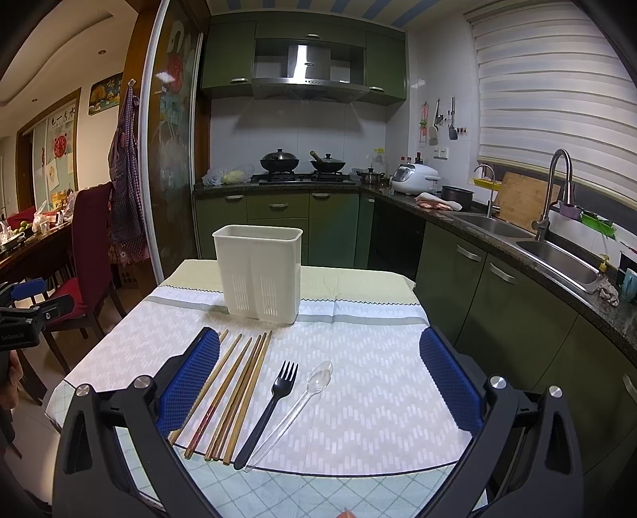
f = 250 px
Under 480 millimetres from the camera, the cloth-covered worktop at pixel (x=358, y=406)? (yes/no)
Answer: Yes
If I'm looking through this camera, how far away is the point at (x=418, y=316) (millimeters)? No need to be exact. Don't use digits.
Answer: Four hundred fifty-one millimetres
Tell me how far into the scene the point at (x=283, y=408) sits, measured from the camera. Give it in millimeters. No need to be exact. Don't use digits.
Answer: Two hundred sixty-seven millimetres
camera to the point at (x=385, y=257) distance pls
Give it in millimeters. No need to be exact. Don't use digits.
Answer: One thousand five hundred twenty-four millimetres
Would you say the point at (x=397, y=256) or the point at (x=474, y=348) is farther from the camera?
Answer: The point at (x=397, y=256)
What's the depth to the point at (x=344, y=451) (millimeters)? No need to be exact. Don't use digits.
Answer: Two hundred twelve millimetres
